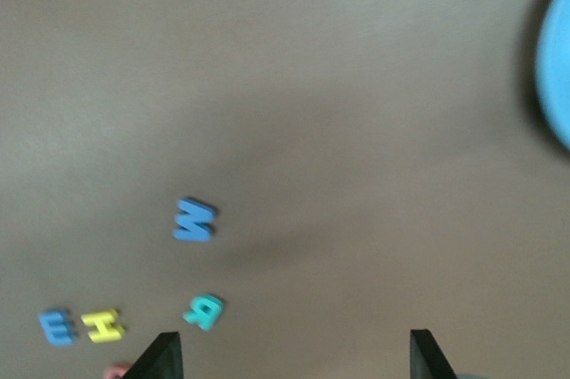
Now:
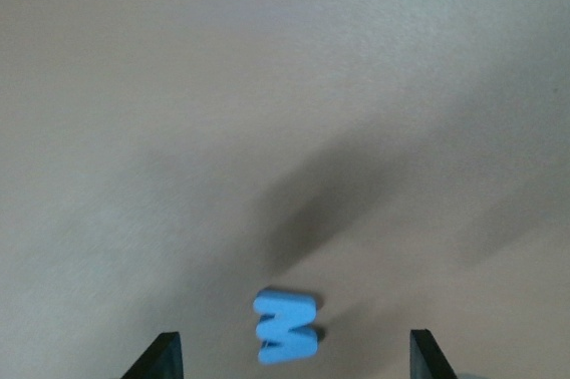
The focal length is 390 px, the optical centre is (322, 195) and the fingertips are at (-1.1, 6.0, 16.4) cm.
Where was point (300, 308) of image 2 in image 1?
[205, 213]
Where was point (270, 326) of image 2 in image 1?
[185, 218]
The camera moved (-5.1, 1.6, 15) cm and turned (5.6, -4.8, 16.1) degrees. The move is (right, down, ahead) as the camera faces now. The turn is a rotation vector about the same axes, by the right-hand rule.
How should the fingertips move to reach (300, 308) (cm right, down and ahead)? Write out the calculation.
In image 1: (205, 213)
Lens distortion: small
Corrected for the turn = (205, 213) rotated by (-5.6, 4.8, -16.1) degrees = (253, 277)
Disparity in x = 253 - 300 = -47 px
Pixels from centre = 253 - 322 = -69 px
Depth = (focal length * move right - pixels from centre * move ahead) / disparity = (390 * (-5.1) - (-69) * 15) / (-47) = (-1989 - (-1035)) / (-47) = -954 / (-47) = 20.3 cm
Right of the camera = (x - centre x) * depth / focal length = (300 - 322) * 20.3 / 390 = -1.1 cm
Down from the camera = (y - centre y) * depth / focal length = (308 - 195) * 20.3 / 390 = 5.9 cm
From the fingertips = (right, down, depth) - fingertips = (-1.1, 5.9, 20.3) - (-1.1, 6.0, 16.4) = (0.0, -0.1, 3.9) cm
Would the fingertips close on that exact spot? no
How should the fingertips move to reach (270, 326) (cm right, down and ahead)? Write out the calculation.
In image 1: (185, 218)
Lens distortion: small
Corrected for the turn = (185, 218) rotated by (-5.6, 4.8, -16.1) degrees = (235, 288)
Disparity in y = 288 - 326 = -38 px
Pixels from centre = 288 - 195 = 93 px
Depth = (focal length * move down - pixels from centre * move ahead) / disparity = (390 * 1.6 - 93 * 15) / (-38) = (624 - 1395) / (-38) = -771 / (-38) = 20.3 cm
Right of the camera = (x - centre x) * depth / focal length = (270 - 322) * 20.3 / 390 = -2.7 cm
Down from the camera = (y - centre y) * depth / focal length = (326 - 195) * 20.3 / 390 = 6.8 cm
From the fingertips = (right, down, depth) - fingertips = (-2.7, 6.8, 20.3) - (-1.1, 6.0, 16.4) = (-1.6, 0.8, 3.9) cm
Would the fingertips close on that exact spot? no
